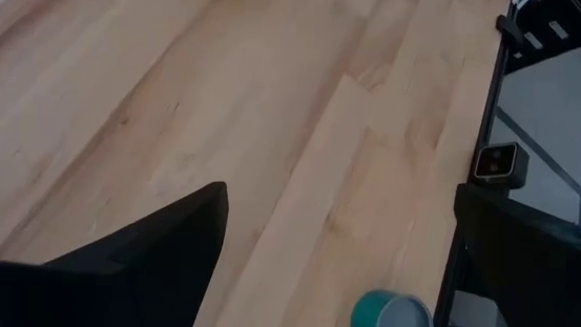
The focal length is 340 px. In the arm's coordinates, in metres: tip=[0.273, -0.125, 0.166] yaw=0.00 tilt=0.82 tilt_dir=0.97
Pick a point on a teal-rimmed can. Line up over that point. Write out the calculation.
Teal-rimmed can: at (385, 309)
Where the gripper would land: (211, 226)
Error right in the picture ≈ 0.137 m
Error up in the picture ≈ -0.063 m
Picture right, in the arm's axes = (cos(yaw), sin(yaw)) = (cos(0.00), sin(0.00)) = (1.000, 0.000)
Picture up, in the arm's axes = (-sin(yaw), cos(yaw)) = (0.000, 1.000)
Move = error right × picture right + error up × picture up = 0.137 × (1.000, 0.000) + (-0.063) × (0.000, 1.000) = (0.137, -0.063) m
New position = tip + move = (0.273, -0.125) + (0.137, -0.063) = (0.410, -0.188) m
Length of the move = √(0.137² + (-0.063)²) = 0.151 m
Lined up before the move (within 0.02 m)? 0.151 ≥ 0.02, so no
